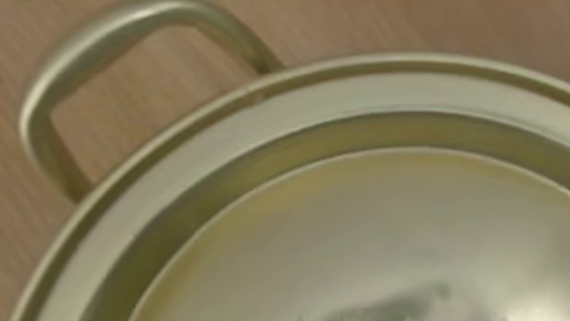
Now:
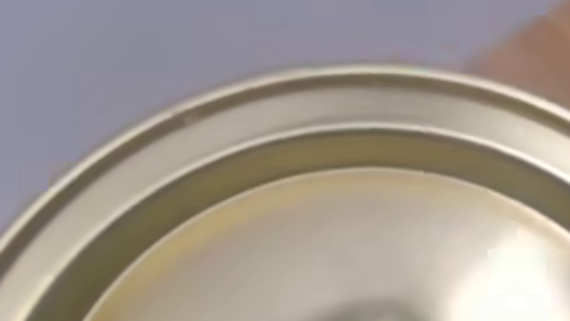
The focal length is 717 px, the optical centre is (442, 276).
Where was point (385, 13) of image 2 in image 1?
out of view
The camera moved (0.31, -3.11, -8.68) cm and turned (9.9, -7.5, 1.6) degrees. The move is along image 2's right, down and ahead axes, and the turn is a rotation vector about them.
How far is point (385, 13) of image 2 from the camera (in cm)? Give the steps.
Same point in image 1: out of view, so can't triangulate
Depth by eye ≈ 38.7 cm
